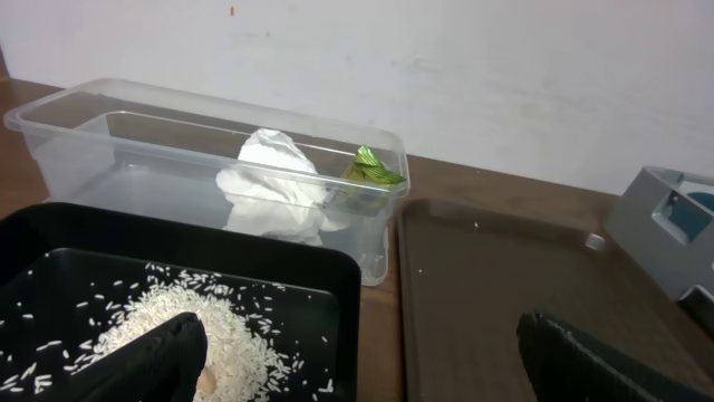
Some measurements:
To center on the black tray @ 85,247, the arm must translate left.
In this image, the brown serving tray @ 494,266 sits on the gripper's right.
